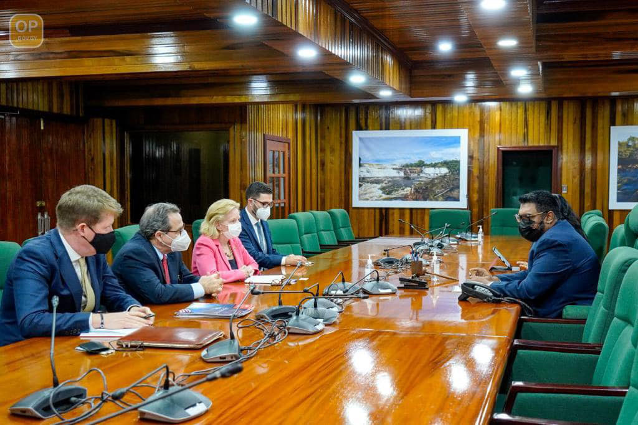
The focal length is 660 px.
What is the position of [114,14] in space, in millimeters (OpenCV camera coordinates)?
(-1612, -1561, 5238)

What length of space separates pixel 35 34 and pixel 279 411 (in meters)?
5.15

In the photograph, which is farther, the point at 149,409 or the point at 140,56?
the point at 140,56

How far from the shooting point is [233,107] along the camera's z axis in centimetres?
858

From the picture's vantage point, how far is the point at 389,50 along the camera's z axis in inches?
262

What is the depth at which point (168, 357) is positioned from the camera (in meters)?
2.22

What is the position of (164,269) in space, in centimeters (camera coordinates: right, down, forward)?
(-83, 31, 358)

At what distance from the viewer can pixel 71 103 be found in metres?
7.95

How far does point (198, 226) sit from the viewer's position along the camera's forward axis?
5.61 m

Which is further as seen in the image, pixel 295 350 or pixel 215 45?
pixel 215 45

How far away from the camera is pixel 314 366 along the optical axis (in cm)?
210

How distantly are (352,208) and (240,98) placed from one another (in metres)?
3.59

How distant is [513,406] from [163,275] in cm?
196

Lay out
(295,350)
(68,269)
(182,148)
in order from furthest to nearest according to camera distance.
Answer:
(182,148)
(68,269)
(295,350)

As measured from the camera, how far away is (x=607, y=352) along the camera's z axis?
2.44 metres

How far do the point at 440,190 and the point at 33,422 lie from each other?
9.13 m

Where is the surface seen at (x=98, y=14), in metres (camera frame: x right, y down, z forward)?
(-1.74, -1.56, 5.24)

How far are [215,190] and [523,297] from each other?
20.1 feet

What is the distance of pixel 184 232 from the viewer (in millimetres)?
3508

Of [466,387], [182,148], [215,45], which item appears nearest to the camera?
[466,387]

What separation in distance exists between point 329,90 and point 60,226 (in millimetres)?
5320

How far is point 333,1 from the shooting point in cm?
466

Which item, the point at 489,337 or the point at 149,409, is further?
the point at 489,337
